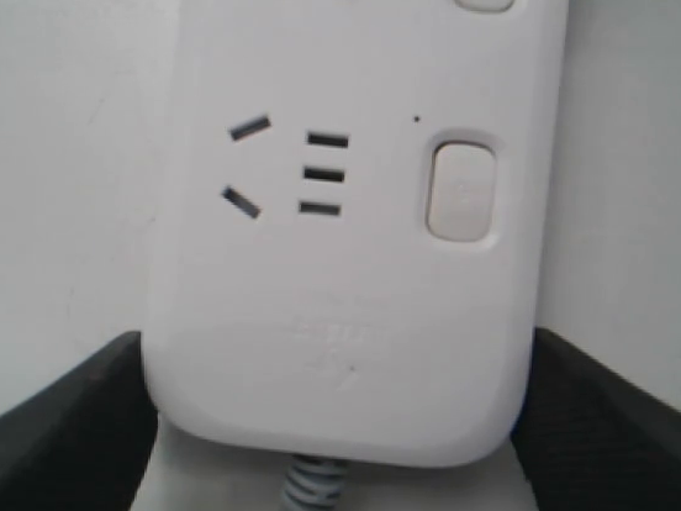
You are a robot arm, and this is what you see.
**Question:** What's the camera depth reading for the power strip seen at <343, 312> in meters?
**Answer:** About 0.104 metres.

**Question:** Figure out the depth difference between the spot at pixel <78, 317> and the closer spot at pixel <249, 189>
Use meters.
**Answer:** About 0.035 metres.

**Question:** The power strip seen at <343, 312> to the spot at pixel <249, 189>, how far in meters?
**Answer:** About 0.027 metres.

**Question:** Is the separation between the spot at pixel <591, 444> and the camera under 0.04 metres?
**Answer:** No.

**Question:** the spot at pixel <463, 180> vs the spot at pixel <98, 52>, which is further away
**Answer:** The spot at pixel <98, 52>.

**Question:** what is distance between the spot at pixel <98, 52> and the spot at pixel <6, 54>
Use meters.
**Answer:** About 0.021 metres.

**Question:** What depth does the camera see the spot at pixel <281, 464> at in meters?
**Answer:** About 0.139 metres.

